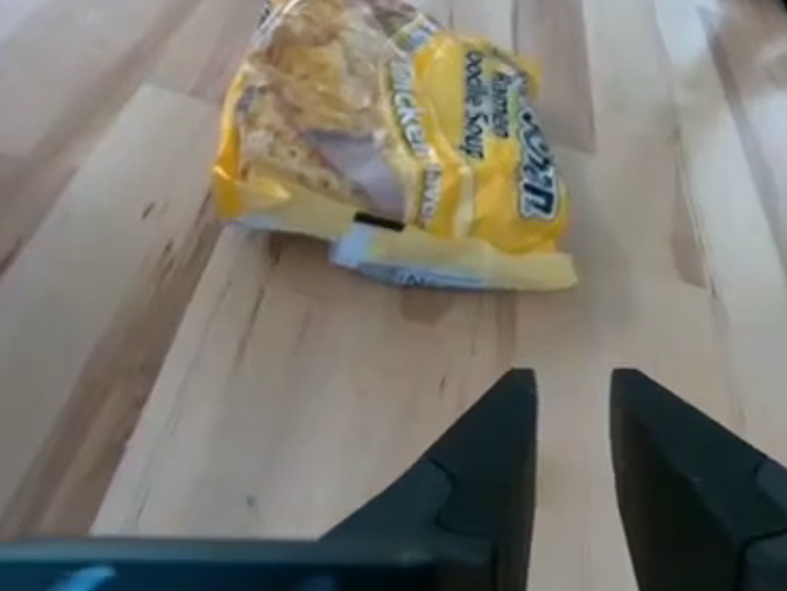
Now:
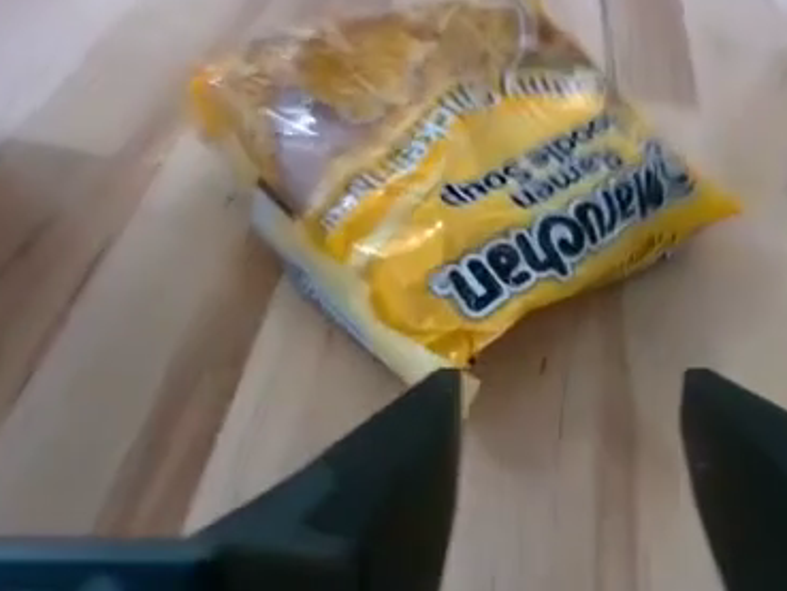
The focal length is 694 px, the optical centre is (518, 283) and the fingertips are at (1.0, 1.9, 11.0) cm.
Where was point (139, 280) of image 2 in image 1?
[51, 285]
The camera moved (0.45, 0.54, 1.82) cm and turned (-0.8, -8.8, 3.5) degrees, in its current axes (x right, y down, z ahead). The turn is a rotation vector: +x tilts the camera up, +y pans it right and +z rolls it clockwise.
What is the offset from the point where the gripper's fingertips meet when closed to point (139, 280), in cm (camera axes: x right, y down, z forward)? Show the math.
Same point in image 1: (51, 285)
Lens distortion: small
With the camera's turn undone = (51, 285) rotated by (0.8, 8.8, -3.5) degrees = (193, 299)
Parallax in x = 193 - 139 = 54 px
Pixels from centre = 193 - 518 = -325 px
Depth = (focal length × move right - pixels from centre × move ahead) / parallax = (694 × 0.45 - (-325) × 1.82) / 54 = (312.3 - (-591.5)) / 54 = 903.8 / 54 = 16.7 cm
Right of the camera = (x - centre x) × depth / focal length = (139 - 518) × 16.7 / 694 = -9.1 cm
Down from the camera = (y - centre y) × depth / focal length = (280 - 283) × 16.7 / 694 = -0.1 cm
From the fingertips = (right, down, depth) - fingertips = (-9.1, -0.1, 16.7) - (1.0, 1.9, 11.0) = (-10.1, -2.0, 5.7) cm
Between the fingers? no
